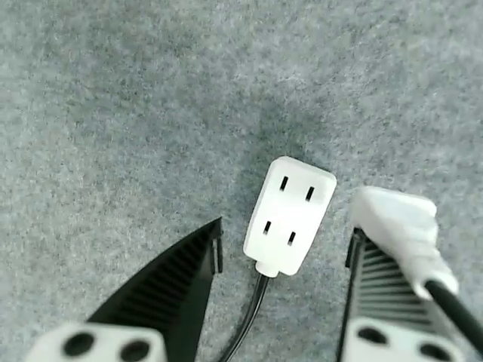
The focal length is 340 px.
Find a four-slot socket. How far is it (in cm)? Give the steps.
Position in the image: (290, 215)
Endpoints: (264, 275), (307, 164)
Size in pixels = sqrt((307 - 264)^2 + (275 - 164)^2) = 119 px
Actual size ≈ 6.1 cm
Depth = focal length * actual size / size in pixels = 340 * 6.1 / 119 = 17.4 cm
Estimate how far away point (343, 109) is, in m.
0.175
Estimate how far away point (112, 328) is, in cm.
7.5
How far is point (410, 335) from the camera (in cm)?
7.1
